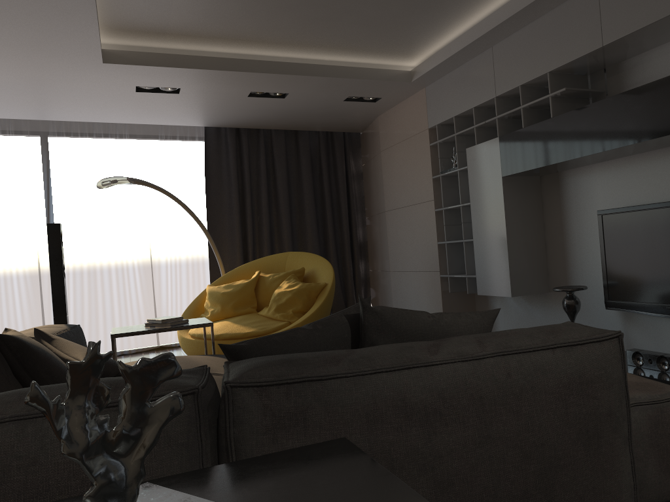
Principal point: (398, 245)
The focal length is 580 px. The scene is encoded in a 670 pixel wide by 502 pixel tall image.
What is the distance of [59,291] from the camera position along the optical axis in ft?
11.7

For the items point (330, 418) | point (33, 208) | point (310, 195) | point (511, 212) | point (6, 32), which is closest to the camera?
point (330, 418)

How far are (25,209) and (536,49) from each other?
5.36 m

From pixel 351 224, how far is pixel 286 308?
2.79 meters

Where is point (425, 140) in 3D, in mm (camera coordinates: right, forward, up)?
(270, 5670, 1036)

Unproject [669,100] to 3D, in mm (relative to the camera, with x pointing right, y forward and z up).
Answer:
(1483, 3151, 794)

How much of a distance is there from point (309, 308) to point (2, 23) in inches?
114

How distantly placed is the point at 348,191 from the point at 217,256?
84.9 inches

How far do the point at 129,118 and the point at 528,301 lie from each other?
4382 millimetres

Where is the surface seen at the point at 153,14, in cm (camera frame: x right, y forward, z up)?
(-168, 395, 159)

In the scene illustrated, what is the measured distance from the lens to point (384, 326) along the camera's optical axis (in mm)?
1669

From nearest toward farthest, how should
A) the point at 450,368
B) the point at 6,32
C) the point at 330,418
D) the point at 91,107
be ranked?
the point at 330,418, the point at 450,368, the point at 6,32, the point at 91,107

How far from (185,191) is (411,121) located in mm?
2868

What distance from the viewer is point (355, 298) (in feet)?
25.0

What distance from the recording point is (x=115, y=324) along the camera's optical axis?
251 inches

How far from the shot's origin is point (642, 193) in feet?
12.5

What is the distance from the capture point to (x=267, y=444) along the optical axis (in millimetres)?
1264

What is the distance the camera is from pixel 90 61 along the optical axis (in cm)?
423

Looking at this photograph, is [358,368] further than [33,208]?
No

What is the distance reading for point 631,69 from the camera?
3.84m

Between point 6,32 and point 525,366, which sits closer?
point 525,366

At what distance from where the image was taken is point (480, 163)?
483 centimetres
